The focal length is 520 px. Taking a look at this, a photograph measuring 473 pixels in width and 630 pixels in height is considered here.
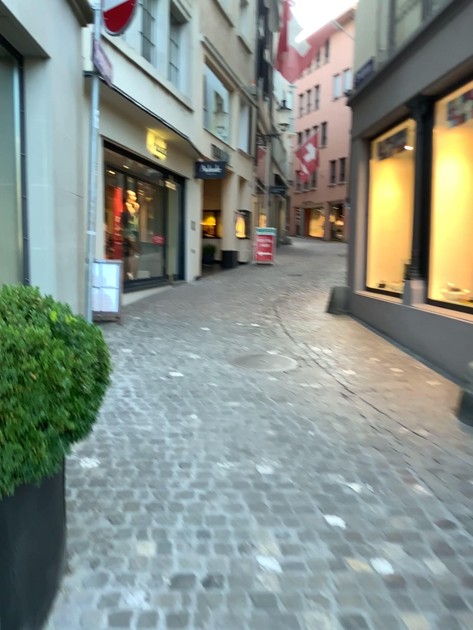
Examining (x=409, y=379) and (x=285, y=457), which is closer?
(x=285, y=457)

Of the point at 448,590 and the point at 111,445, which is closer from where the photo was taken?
the point at 448,590

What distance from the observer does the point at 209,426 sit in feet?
11.8

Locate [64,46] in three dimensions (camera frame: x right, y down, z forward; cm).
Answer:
(-124, -188, 377)

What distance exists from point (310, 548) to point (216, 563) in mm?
418

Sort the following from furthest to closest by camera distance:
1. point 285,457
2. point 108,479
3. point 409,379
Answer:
point 409,379 → point 285,457 → point 108,479

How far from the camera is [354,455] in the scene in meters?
3.22

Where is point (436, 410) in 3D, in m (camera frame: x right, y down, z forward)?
(1.56, 0.80, 4.08)

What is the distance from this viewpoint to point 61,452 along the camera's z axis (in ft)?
4.79

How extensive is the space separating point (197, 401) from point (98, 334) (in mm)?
2533

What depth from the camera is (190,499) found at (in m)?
2.61

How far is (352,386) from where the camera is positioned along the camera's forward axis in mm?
4660

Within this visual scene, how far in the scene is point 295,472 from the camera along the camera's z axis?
2957 millimetres

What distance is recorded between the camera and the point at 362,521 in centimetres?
248

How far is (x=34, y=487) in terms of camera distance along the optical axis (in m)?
1.60

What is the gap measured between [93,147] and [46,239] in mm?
917

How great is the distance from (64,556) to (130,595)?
28 cm

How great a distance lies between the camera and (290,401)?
4215 millimetres

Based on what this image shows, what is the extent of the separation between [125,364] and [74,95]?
7.82ft

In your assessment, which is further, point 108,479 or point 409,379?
point 409,379

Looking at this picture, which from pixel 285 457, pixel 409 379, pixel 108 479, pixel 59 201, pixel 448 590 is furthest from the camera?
pixel 409 379

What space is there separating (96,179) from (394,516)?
3395 mm

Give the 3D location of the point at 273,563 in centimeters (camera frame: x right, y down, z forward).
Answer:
(15, 104, 213)
